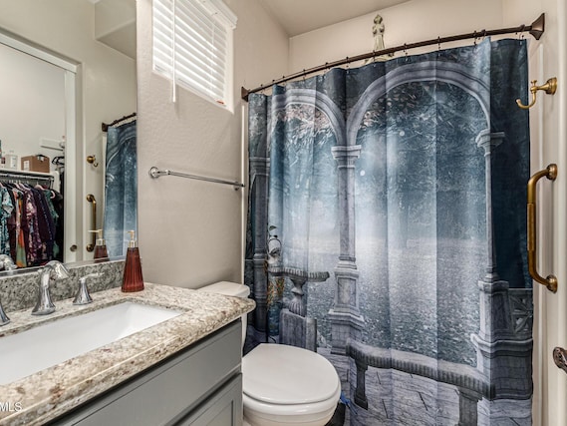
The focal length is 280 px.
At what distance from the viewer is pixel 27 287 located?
31.4 inches

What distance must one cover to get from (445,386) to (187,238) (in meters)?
1.44

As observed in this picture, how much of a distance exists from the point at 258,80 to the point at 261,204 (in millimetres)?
920

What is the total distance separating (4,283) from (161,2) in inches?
52.1

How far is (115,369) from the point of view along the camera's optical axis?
50 cm

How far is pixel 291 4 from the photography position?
2.04m

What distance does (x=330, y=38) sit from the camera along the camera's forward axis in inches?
90.2

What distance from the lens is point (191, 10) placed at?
146 cm

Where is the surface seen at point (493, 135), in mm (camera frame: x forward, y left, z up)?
(1268, -919, 341)

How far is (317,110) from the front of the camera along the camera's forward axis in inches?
63.0

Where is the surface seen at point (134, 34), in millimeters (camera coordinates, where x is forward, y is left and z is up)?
(1129, 627, 745)

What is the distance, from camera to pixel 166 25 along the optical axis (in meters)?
1.31

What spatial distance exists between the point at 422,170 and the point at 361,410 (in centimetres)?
129

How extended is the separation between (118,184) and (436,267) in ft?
4.83

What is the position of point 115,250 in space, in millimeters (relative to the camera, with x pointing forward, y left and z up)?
(1069, 670, -150)

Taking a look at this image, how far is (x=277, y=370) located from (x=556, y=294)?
3.89 feet

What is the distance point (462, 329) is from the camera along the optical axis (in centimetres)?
133

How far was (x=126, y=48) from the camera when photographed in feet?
3.62

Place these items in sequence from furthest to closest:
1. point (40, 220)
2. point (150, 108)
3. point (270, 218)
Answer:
1. point (270, 218)
2. point (150, 108)
3. point (40, 220)

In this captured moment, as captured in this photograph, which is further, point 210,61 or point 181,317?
point 210,61

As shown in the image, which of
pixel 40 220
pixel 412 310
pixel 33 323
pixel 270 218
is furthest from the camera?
pixel 270 218

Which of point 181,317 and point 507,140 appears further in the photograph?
point 507,140

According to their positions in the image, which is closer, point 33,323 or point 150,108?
point 33,323
